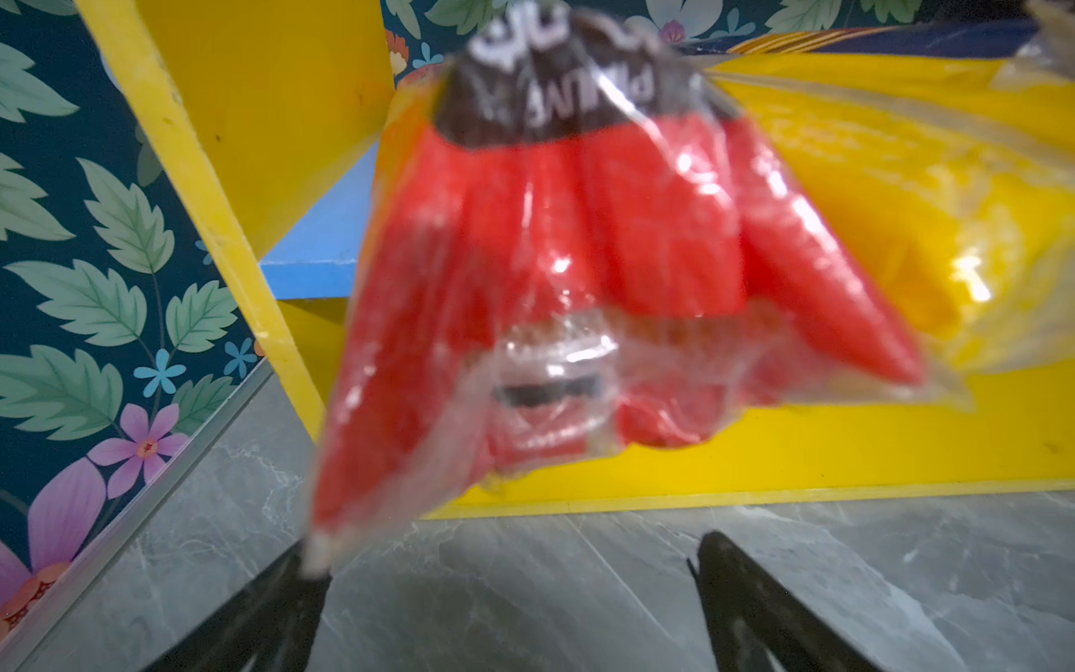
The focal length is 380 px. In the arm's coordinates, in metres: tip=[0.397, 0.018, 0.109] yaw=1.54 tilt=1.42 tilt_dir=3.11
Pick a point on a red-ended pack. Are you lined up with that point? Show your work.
Red-ended pack: pixel (610, 283)
Where the gripper would land if it went straight down: (512, 557)
Error right in the image ≈ 0.013 m
Error up in the image ≈ -0.008 m, ignoring height (the point only appears above the landing spot because of the viewpoint)
Image right, in the arm's axes = (cos(yaw), sin(yaw)) = (cos(1.54), sin(1.54)) = (0.031, 1.000)
Image up, in the arm's axes = (-sin(yaw), cos(yaw)) = (-1.000, 0.031)
Move = error right × image right + error up × image up = 0.013 × (0.031, 1.000) + (-0.008) × (-1.000, 0.031) = (0.008, 0.013) m
Target = tip + move = (0.397, 0.018) + (0.008, 0.013) = (0.405, 0.031) m
Length of the move = √(0.008² + 0.013²) = 0.015 m
Lined up (within 0.02 m)? 0.015 < 0.02, so yes
